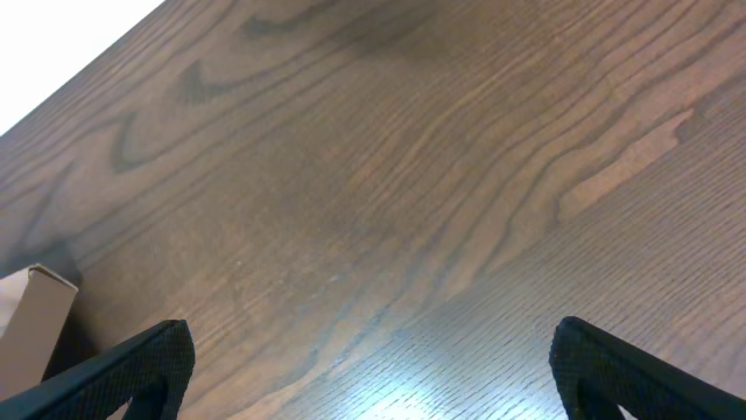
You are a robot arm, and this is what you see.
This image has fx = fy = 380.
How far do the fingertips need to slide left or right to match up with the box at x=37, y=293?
Left: 10.5 in.
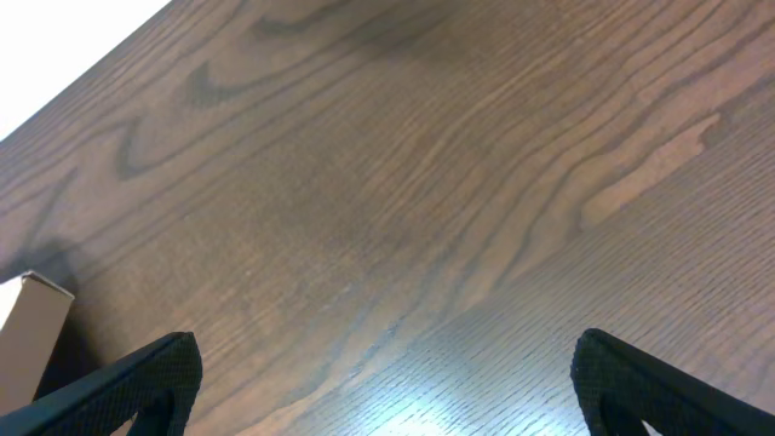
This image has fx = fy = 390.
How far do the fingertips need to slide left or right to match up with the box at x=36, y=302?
Left: 10.7 in.
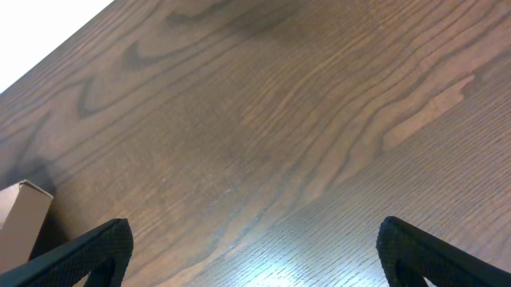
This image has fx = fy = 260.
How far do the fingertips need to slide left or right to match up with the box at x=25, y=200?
Left: 10.6 in.
